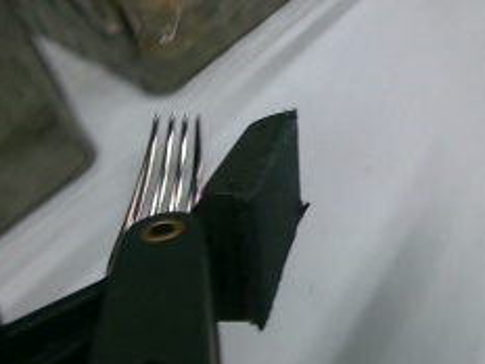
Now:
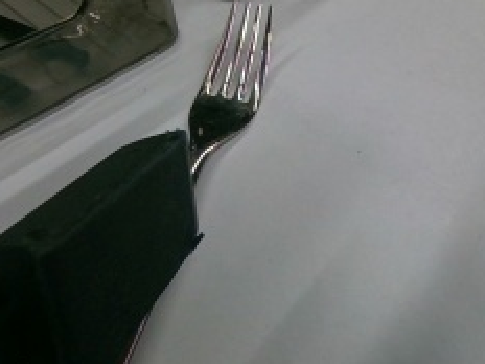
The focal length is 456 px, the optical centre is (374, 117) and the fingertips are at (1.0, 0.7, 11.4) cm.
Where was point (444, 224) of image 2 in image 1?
out of view
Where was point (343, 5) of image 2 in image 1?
[290, 86]
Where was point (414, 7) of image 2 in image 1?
[371, 78]
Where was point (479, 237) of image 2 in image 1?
out of view
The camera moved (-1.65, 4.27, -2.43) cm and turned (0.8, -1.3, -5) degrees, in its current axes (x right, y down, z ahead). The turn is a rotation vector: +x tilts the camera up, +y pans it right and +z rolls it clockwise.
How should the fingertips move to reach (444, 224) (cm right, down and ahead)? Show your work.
Same point in image 1: out of view, so can't triangulate
Depth ≈ 15.8 cm
Right of the camera = (x - centre x) * depth / focal length = (444 - 374) * 15.8 / 456 = 2.4 cm
Down from the camera = (y - centre y) * depth / focal length = (224 - 117) * 15.8 / 456 = 3.7 cm
From the fingertips = (right, down, depth) - fingertips = (2.4, 3.7, 15.8) - (1.0, 0.7, 11.4) = (1.4, 3.0, 4.4) cm
Between the fingers? no
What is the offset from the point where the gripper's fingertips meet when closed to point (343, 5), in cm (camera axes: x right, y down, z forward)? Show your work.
Same point in image 1: (290, 86)
Lens distortion: small
Corrected for the turn = (290, 86) rotated by (-0.8, 1.3, 5) degrees = (303, 86)
Parallax in y = 86 - 5 = 81 px
Pixels from centre = 86 - 117 = -31 px
Depth = (focal length * move down - pixels from centre * move ahead) / parallax = (456 * 4.27 - (-31) * (-2.43)) / 81 = (1947.12 - 75.33) / 81 = 1871.79 / 81 = 23.1 cm
Right of the camera = (x - centre x) * depth / focal length = (343 - 374) * 23.1 / 456 = -1.6 cm
Down from the camera = (y - centre y) * depth / focal length = (5 - 117) * 23.1 / 456 = -5.7 cm
From the fingertips = (right, down, depth) - fingertips = (-1.6, -5.7, 23.1) - (1.0, 0.7, 11.4) = (-2.6, -6.4, 11.7) cm
Between the fingers? no
